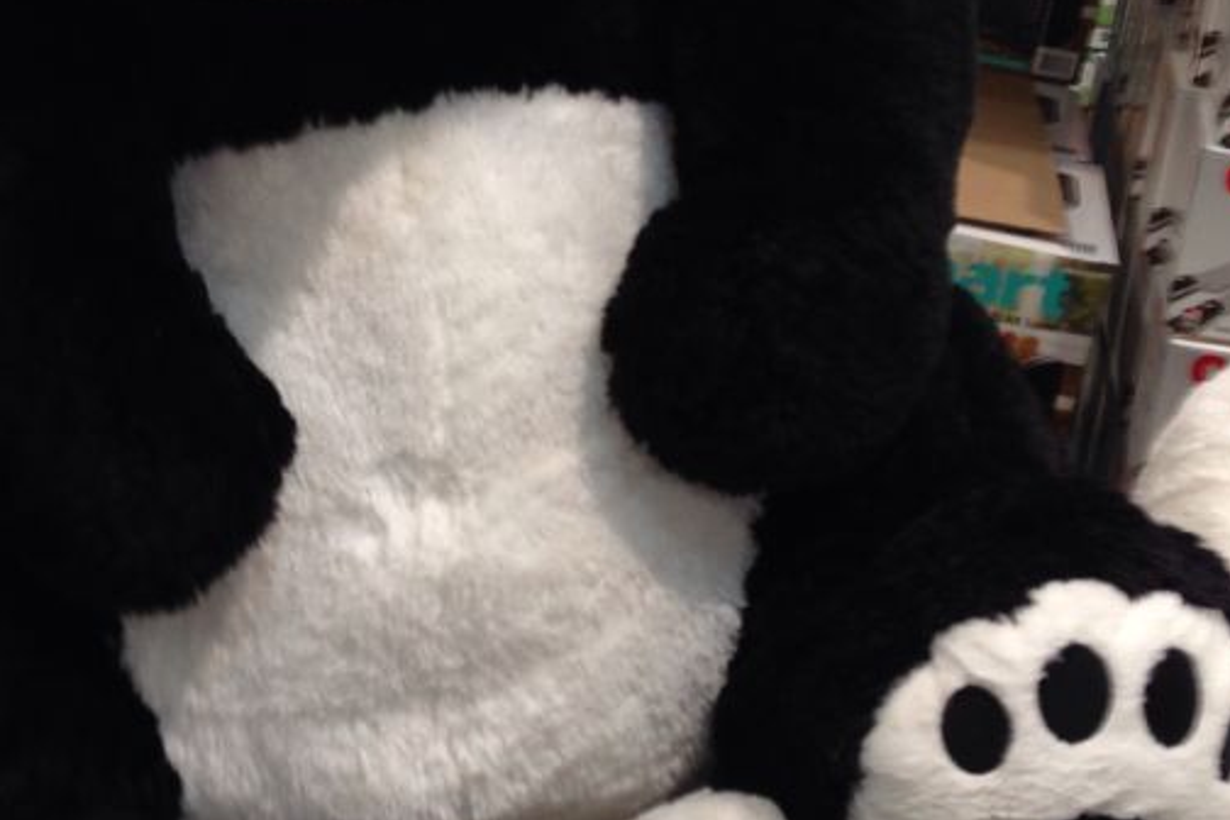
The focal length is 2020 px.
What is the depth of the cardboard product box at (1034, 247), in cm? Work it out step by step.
Opposite edges: (986, 66), (1071, 428)
True size ~ 19.8 cm
Size in the image = sqrt((1071 - 986)**2 + (428 - 66)**2) = 372 px
Distance = focal length * true size / size in the image = 2020 * 19.8 / 372 = 107.5 cm
